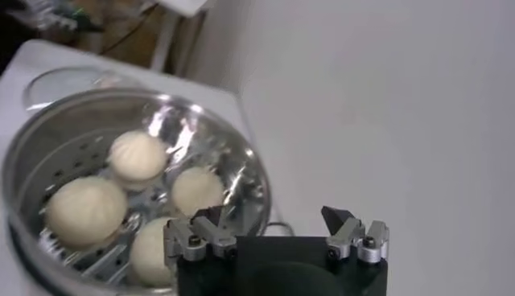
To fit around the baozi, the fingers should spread 3 in.
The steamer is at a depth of 17 in.
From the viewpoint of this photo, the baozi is 14 in away.
